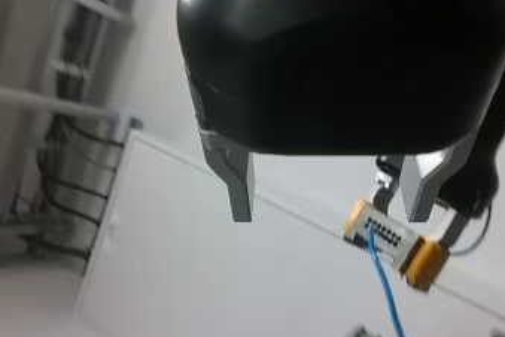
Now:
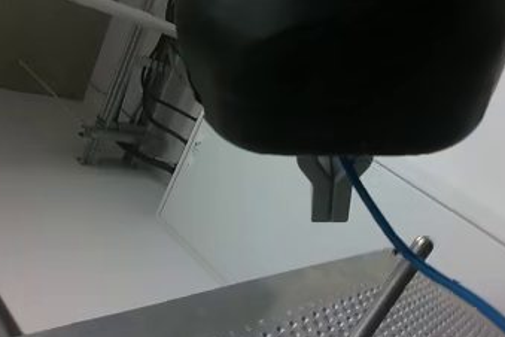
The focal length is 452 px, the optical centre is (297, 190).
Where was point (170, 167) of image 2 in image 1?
[83, 253]
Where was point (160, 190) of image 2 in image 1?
[76, 279]
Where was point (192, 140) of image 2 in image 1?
[107, 223]
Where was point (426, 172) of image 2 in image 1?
hidden
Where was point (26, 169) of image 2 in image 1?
out of view
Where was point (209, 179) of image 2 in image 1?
[132, 261]
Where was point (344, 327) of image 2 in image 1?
out of view
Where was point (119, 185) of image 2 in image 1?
[27, 283]
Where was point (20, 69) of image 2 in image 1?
out of view
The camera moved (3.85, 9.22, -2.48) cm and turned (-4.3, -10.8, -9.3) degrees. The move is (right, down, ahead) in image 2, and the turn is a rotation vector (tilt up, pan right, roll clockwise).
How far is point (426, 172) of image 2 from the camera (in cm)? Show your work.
Same point in image 1: hidden, so can't triangulate
Depth by eye ≈ 140.5 cm
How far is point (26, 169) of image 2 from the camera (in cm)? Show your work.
Same point in image 1: out of view, so can't triangulate
Depth by eye ≈ 166.0 cm
